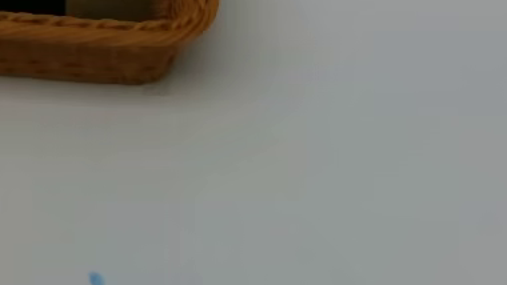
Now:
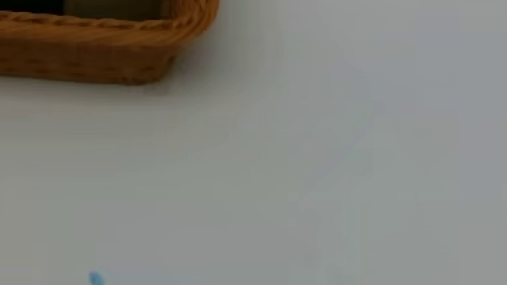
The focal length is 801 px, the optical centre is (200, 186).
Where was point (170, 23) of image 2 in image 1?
[169, 23]
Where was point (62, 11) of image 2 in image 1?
[63, 10]
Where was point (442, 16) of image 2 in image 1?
[442, 15]
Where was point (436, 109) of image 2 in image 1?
[436, 109]
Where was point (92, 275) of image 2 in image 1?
[92, 276]
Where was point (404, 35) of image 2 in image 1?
[405, 34]
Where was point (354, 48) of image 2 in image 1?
[354, 47]
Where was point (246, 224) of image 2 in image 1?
[245, 224]
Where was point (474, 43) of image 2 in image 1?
[474, 42]
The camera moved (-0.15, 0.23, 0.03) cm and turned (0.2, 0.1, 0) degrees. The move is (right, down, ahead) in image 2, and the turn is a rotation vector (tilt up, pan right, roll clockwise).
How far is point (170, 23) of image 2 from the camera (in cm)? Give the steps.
Match in image 1: (169, 23)
Lens distortion: small
Corrected for the turn = (169, 23) rotated by (-0.2, -0.1, 0) degrees = (168, 26)
Parallax in y = 26 - 23 = 3 px, too small to triangulate
Depth ≈ 52.2 cm
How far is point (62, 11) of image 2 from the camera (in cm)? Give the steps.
Match in image 1: (63, 10)
Lens distortion: small
Corrected for the turn = (63, 10) rotated by (-0.2, -0.1, 0) degrees = (62, 13)
Parallax in y = 13 - 11 = 2 px, too small to triangulate
Depth ≈ 57.9 cm
